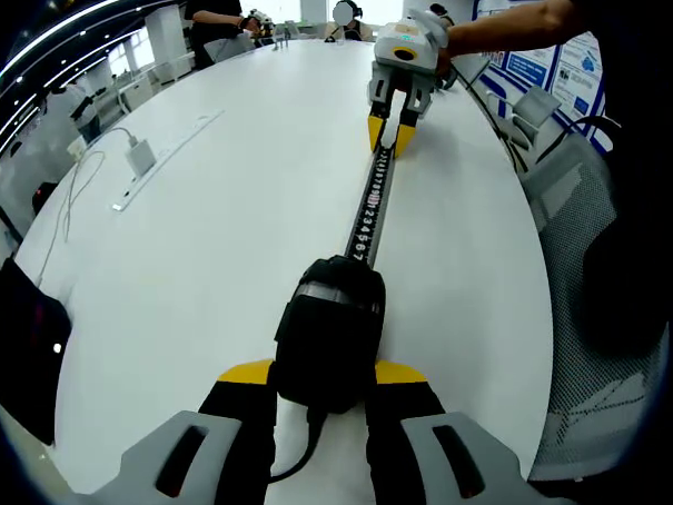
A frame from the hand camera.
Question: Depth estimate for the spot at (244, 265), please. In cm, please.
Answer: Approximately 20.8 centimeters

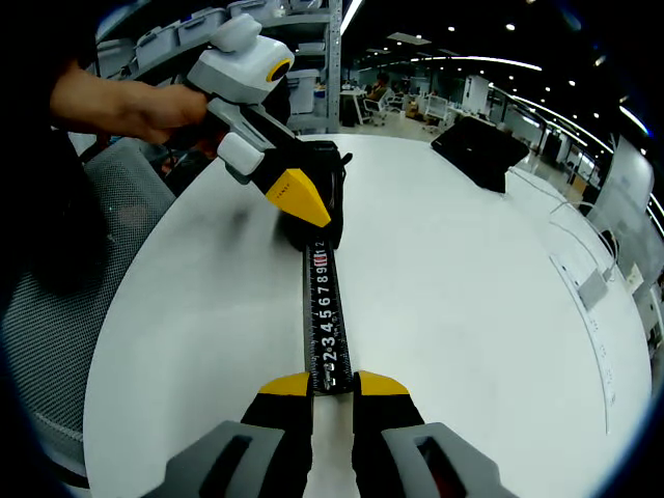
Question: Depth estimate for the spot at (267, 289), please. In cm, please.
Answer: Approximately 17.5 centimeters

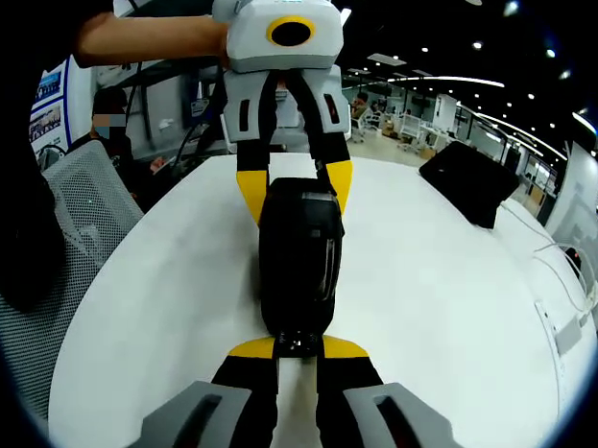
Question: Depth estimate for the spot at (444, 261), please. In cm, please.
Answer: Approximately 19.4 centimeters

